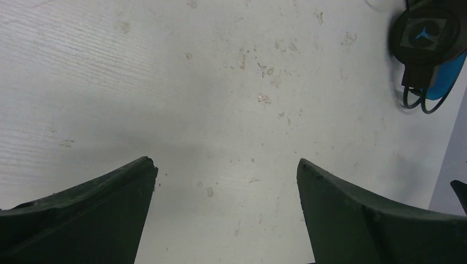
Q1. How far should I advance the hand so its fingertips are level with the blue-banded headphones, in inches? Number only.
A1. 10.3

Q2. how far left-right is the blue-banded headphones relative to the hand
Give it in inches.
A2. 11.5 to the right

